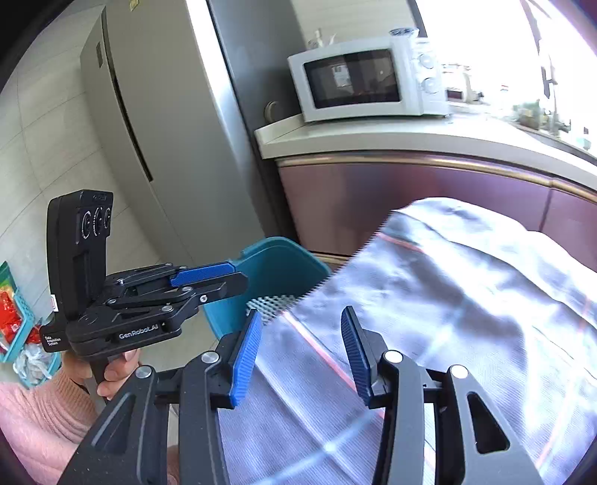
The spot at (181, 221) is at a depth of 0.85 m.
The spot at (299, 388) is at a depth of 0.16 m.
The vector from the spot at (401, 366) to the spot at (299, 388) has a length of 0.12 m.
